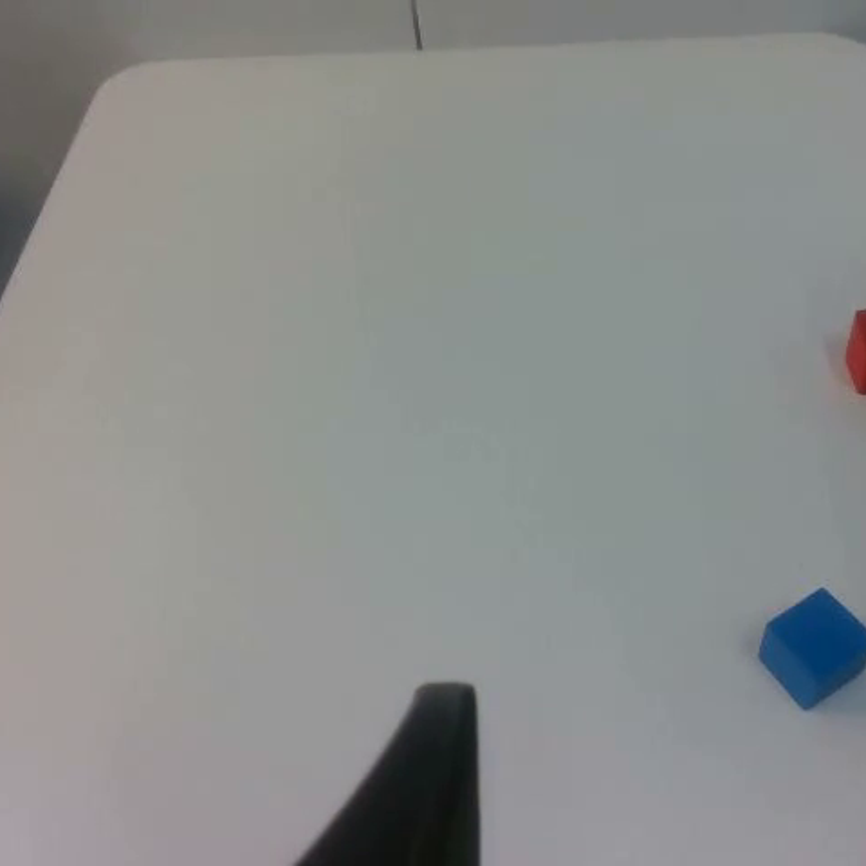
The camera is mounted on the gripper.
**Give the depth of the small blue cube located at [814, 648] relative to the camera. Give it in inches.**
16.3 inches.

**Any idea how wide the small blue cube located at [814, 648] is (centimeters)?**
3.8 centimeters.

